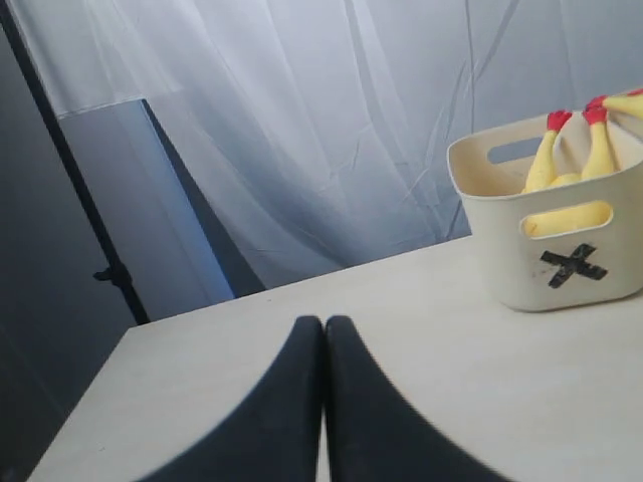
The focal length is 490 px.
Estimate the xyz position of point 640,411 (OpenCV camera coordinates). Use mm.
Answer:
(245, 148, 381)

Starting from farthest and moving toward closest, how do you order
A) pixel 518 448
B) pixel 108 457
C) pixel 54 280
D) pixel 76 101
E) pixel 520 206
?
pixel 54 280 → pixel 76 101 → pixel 108 457 → pixel 520 206 → pixel 518 448

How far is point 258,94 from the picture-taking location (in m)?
0.830

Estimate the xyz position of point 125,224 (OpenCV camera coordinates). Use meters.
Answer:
(-0.415, 0.013, 1.055)

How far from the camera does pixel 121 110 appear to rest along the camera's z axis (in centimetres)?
92.6

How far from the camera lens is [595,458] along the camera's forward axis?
0.358m

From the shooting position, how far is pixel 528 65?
2.498 ft

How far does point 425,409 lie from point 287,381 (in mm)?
404

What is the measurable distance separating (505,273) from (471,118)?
364 millimetres

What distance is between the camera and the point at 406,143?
824mm

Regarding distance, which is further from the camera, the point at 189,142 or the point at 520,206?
the point at 189,142

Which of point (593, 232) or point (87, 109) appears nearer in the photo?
point (593, 232)

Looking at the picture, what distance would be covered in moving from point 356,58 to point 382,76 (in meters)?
0.050

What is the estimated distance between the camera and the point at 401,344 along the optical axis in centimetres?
54.1

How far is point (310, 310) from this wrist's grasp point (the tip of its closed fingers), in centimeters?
55.1

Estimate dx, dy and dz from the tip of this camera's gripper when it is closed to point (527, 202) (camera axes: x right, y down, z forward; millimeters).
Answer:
(189, -47, 339)

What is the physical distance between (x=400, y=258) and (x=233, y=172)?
383mm

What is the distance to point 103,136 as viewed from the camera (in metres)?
0.950

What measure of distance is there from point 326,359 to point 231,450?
0.032 metres

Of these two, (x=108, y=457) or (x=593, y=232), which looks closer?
(x=593, y=232)

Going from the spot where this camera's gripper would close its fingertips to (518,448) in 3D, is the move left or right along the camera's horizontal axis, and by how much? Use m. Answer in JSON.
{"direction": "right", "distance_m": 0.151}

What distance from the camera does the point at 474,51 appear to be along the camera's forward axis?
75.4 centimetres

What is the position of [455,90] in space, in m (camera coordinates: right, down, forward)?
(0.212, -0.201, 0.781)

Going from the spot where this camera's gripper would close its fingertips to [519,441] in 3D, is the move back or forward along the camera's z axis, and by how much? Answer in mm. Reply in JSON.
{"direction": "forward", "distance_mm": 270}

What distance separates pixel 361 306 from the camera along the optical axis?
63.5 centimetres

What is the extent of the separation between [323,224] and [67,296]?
59.3 centimetres

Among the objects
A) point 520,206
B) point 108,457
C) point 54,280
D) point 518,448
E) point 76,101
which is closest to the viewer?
point 518,448
